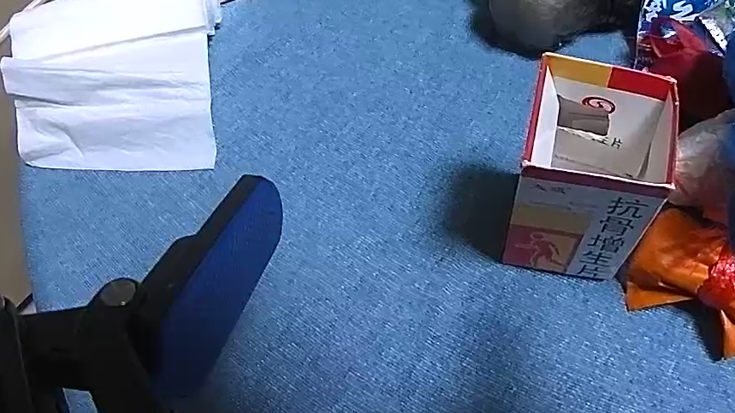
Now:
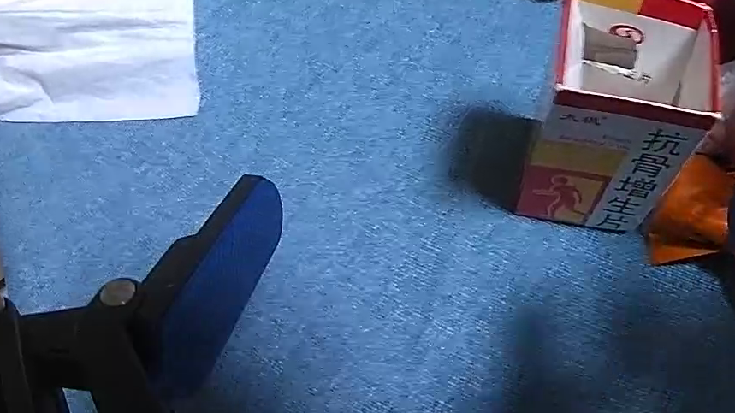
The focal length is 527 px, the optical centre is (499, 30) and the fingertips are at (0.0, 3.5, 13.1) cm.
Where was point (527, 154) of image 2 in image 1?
[511, 211]
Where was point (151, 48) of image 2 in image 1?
[170, 106]
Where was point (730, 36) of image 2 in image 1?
[705, 97]
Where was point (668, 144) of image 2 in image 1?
[630, 209]
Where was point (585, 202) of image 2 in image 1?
[562, 254]
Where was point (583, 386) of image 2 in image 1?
out of view
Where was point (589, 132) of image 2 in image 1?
[557, 199]
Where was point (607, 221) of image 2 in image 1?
[584, 271]
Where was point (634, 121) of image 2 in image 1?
[596, 191]
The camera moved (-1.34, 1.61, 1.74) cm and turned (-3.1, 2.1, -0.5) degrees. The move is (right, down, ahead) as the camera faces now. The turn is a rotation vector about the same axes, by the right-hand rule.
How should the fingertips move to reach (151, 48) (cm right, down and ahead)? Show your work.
Same point in image 1: (170, 106)
Lens distortion: too large to triangulate
Estimated depth ≈ 19.6 cm
Right of the camera ≈ -15.4 cm
Down from the camera ≈ 0.8 cm
From the fingertips = (right, down, depth) - fingertips = (-15.4, 0.8, 19.6) - (0.0, 3.5, 13.1) = (-15.4, -2.7, 6.5) cm
If I closed now, would that point be between the fingertips? no
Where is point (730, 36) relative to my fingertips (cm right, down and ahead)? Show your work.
Same point in image 1: (705, 97)
Lens distortion: noticeable, but triangulation still works here
Without the rotation = (705, 97) rotated by (3.1, -2.1, 0.5) degrees = (682, 69)
Disparity in x = 682 - 730 = -48 px
Pixels from centre = 682 - 499 = 183 px
Depth = (focal length * move right - pixels from centre * move ahead) / disparity = (527 * (-1.34) - 183 * 1.74) / (-48) = (-706.18 - 318.42) / (-48) = -1024.6 / (-48) = 21.3 cm
Right of the camera ≈ 10.0 cm
Down from the camera ≈ 0.3 cm
From the fingertips = (right, down, depth) - fingertips = (10.0, 0.3, 21.3) - (0.0, 3.5, 13.1) = (10.0, -3.2, 8.2) cm
If I closed now, would that point be between the fingertips? no
